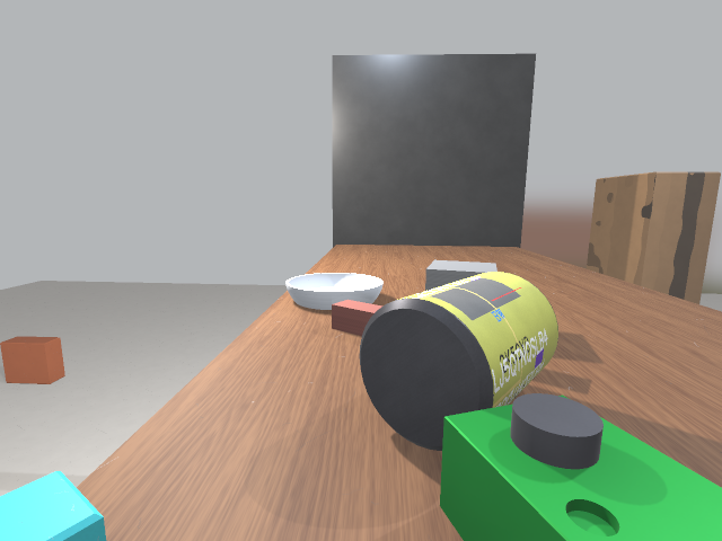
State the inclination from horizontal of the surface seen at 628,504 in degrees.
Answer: 0
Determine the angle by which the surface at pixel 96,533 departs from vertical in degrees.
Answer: 0
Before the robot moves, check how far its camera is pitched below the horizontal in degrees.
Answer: 10
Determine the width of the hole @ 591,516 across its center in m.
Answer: 0.012
